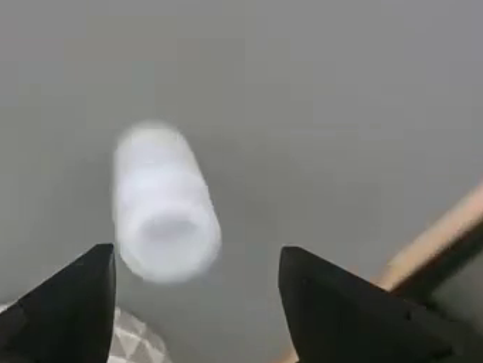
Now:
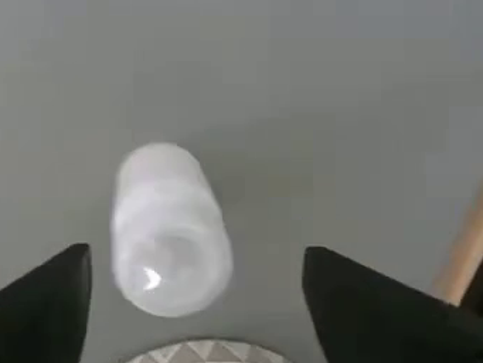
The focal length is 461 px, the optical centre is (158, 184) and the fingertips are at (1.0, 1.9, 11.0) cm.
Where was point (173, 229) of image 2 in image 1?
[179, 215]
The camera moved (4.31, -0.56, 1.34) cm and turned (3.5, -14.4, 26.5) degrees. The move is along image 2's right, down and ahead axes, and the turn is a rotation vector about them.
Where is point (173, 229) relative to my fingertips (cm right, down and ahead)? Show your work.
In image 1: (179, 215)
Lens distortion: small
Corrected for the turn = (179, 215) rotated by (-3.5, 14.4, -26.5) degrees = (314, 204)
Disparity in x = 314 - 173 = 141 px
Pixels from centre = 314 - 158 = 156 px
Depth = (focal length × move right - pixels from centre × move ahead) / disparity = (461 × 4.31 - 156 × 1.34) / 141 = (1986.91 - 209.04) / 141 = 1777.87 / 141 = 12.6 cm
Right of the camera = (x - centre x) × depth / focal length = (173 - 158) × 12.6 / 461 = 0.4 cm
Down from the camera = (y - centre y) × depth / focal length = (229 - 184) × 12.6 / 461 = 1.2 cm
From the fingertips = (right, down, depth) - fingertips = (0.4, 1.2, 12.6) - (1.0, 1.9, 11.0) = (-0.6, -0.7, 1.6) cm
Is that point where the fingertips would close? no
